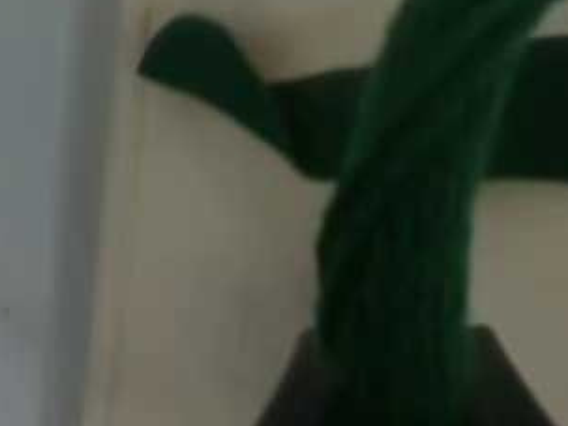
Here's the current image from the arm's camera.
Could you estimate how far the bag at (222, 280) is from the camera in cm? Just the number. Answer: 43.0
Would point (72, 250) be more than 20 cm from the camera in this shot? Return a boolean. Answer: True
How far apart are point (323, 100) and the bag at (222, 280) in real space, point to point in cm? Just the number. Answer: 7.7
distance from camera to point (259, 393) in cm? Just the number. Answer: 42.4
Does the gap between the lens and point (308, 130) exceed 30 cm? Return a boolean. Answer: True
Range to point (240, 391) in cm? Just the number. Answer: 42.5
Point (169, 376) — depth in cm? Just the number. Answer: 43.0
